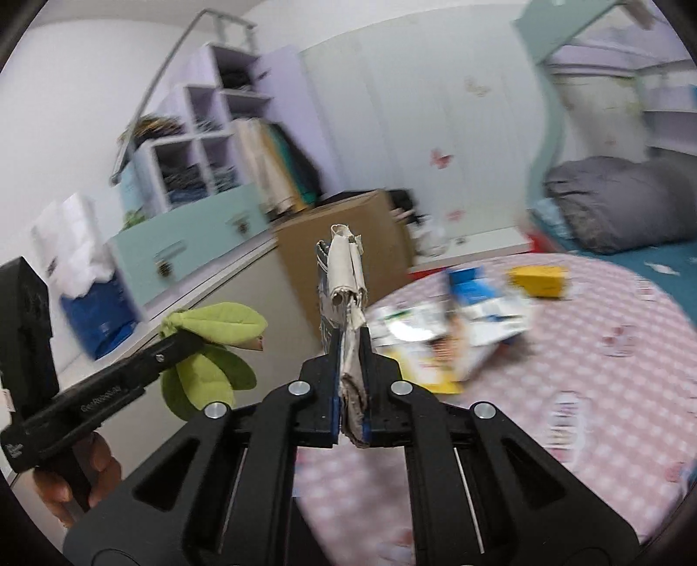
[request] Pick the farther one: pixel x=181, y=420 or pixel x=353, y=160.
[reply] Probably pixel x=353, y=160.
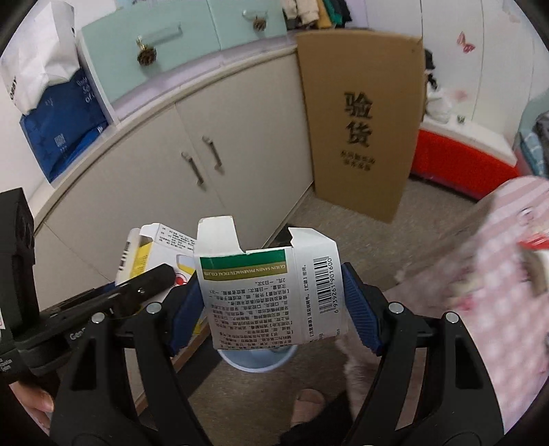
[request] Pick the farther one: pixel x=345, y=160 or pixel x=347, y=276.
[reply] Probably pixel x=345, y=160.
